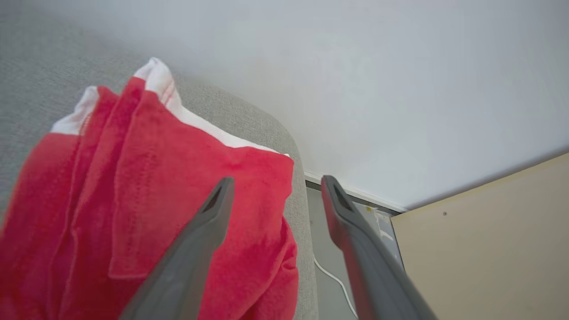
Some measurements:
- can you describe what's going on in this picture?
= a red cloth item with white trim is lying on a grey fabric surface, with two dark gripper fingers reaching in from the bottom. behind it there's a plain pale wall, and a flat beige panel sits off to the right. a thin white cable runs along the lower area between them.
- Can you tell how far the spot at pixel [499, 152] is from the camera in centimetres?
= 57.5
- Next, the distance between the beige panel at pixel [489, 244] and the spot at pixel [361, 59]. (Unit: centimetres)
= 69.5
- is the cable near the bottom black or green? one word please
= white
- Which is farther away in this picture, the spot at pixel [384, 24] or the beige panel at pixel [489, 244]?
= beige panel at pixel [489, 244]
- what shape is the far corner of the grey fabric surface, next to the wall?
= rounded
